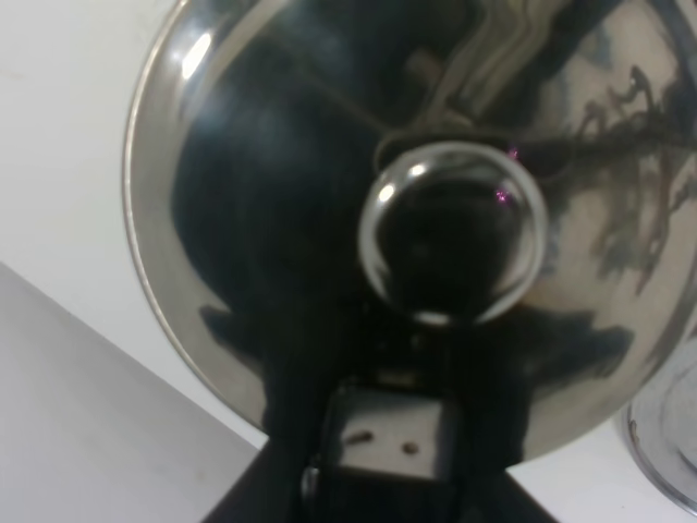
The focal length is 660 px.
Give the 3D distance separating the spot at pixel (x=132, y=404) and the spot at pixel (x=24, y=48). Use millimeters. 201mm
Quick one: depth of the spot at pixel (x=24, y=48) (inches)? 10.7in
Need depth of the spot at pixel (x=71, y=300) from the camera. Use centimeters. 37.3cm
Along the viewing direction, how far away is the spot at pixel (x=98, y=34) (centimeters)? 25.0cm
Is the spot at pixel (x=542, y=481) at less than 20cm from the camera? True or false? false
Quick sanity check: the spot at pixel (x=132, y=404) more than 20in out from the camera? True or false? false
